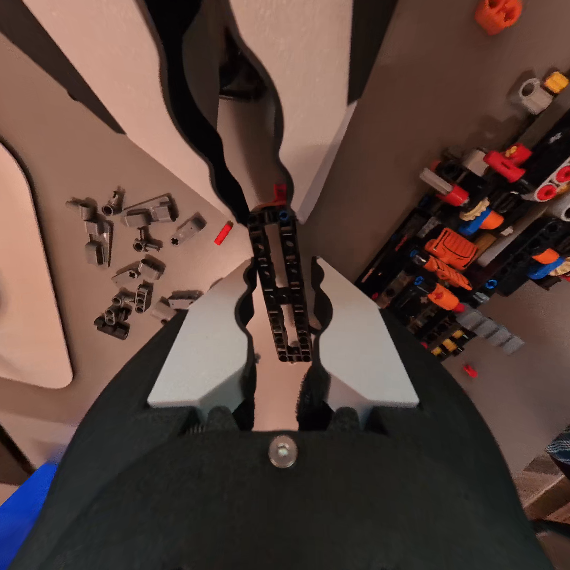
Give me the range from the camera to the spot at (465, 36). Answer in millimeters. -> 105
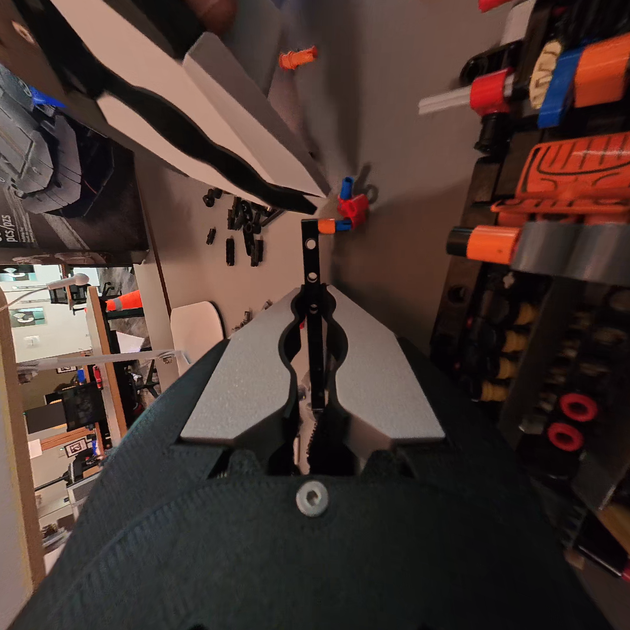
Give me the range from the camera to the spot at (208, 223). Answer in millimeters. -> 257
